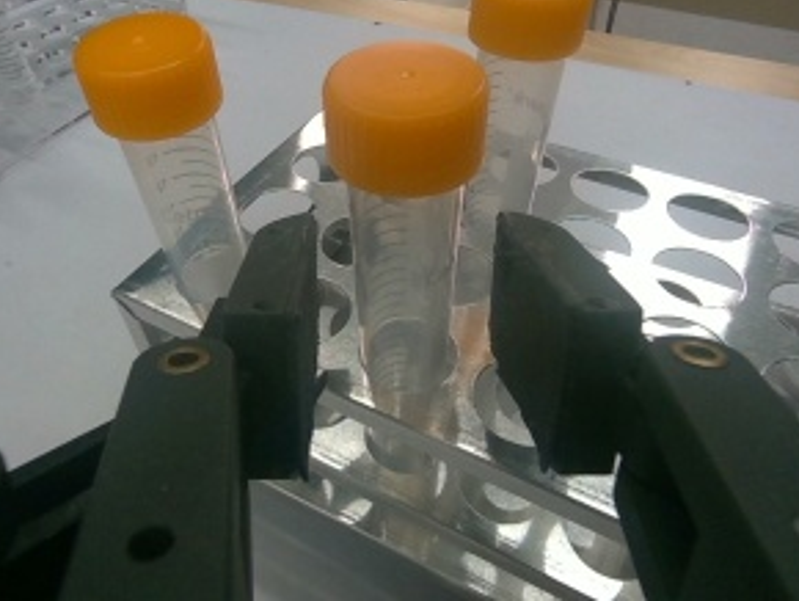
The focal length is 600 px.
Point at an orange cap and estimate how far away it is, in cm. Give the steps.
Location: (147, 64)
Edge pixels: (87, 96), (212, 54)
Span in the image = sqrt((212 - 87)**2 + (96 - 54)**2) = 132 px
Physical span ~ 1.9 cm
Depth = focal length * physical span / span in the image = 600 * 1.9 / 132 = 8.6 cm
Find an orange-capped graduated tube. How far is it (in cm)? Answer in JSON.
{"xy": [406, 89], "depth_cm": 7.1}
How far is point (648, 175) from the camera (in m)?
0.156
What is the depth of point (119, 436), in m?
0.059
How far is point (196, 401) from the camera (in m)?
0.063
